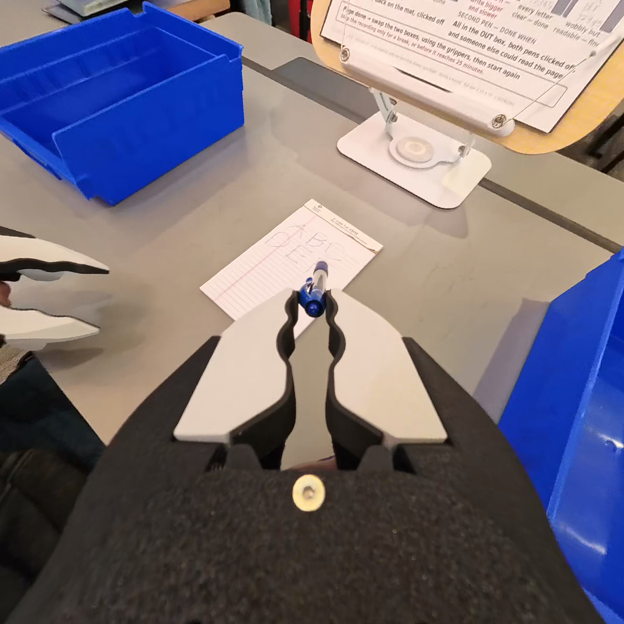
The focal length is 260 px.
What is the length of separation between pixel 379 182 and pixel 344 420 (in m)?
0.425

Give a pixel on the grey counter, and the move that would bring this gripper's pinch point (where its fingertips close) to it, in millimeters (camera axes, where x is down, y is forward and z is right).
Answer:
[189, 216], offset (-122, 218, -169)

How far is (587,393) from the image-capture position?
0.177m

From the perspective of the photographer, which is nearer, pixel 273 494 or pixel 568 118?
pixel 273 494

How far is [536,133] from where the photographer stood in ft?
0.872

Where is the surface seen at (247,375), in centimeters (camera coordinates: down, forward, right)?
(1.9, 7.8, -1.9)

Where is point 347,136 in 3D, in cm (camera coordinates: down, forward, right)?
(-30.4, 45.3, 6.2)

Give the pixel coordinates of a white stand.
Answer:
[415, 162]

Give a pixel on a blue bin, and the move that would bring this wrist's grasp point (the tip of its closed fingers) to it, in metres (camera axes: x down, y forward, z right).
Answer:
(128, 101), offset (-0.231, 0.157, -0.210)

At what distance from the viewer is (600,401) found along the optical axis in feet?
0.899

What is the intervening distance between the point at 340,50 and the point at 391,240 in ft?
0.781

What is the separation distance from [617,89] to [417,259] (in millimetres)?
215

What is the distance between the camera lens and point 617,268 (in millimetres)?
238

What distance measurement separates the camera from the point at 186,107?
1.178ft

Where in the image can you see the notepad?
[287, 266]

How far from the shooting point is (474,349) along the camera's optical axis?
0.970ft

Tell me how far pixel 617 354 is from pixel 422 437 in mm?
400

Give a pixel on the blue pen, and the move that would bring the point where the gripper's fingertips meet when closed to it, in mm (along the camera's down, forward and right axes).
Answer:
(315, 287), offset (-4, 3, 3)

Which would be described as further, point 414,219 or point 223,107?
point 223,107

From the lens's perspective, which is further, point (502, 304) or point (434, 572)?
point (502, 304)

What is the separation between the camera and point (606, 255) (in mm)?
366

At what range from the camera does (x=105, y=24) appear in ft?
1.276
